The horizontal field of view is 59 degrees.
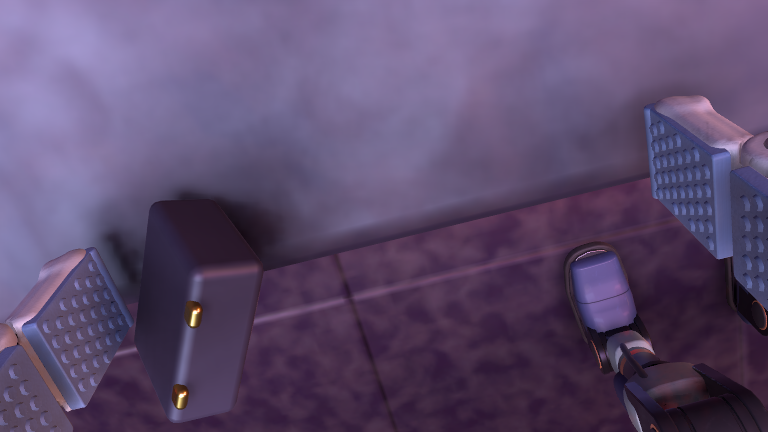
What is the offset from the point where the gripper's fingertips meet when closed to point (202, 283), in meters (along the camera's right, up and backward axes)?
(-0.036, -0.014, 0.024)

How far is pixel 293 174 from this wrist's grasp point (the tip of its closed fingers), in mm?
24

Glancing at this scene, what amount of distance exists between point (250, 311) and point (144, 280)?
0.034m

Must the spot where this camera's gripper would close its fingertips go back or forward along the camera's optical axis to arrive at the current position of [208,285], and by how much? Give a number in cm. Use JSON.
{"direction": "back", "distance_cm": 2.3}

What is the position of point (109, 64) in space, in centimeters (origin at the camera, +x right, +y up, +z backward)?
(-6.6, 3.6, -16.3)

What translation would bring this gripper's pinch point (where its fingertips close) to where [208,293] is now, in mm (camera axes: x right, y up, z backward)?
(-36, -16, 22)

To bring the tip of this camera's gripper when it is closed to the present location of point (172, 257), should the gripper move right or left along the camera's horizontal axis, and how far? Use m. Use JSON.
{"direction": "left", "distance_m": 0.045}

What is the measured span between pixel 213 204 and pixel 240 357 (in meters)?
0.039

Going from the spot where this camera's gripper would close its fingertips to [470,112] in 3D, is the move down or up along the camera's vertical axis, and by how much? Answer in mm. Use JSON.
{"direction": "up", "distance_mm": 27}

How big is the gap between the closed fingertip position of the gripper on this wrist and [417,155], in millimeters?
20

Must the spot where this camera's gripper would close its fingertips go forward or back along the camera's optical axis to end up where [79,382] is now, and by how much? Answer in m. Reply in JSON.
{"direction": "back", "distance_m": 0.019}

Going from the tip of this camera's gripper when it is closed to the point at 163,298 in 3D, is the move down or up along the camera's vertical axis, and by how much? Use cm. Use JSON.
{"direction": "down", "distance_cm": 1.9}

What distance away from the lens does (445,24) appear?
161mm

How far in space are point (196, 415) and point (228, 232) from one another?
46mm

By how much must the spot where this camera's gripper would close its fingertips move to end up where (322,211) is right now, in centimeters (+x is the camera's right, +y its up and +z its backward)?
(-1.3, 0.2, -1.0)

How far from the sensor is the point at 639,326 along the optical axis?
3.239ft

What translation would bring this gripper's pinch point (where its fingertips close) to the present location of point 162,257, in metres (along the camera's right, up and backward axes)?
(-0.049, -0.009, 0.011)

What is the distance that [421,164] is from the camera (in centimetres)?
17.6

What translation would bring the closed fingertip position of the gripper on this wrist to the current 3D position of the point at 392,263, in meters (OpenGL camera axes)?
(0.016, -0.072, -0.876)

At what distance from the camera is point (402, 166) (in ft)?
0.579
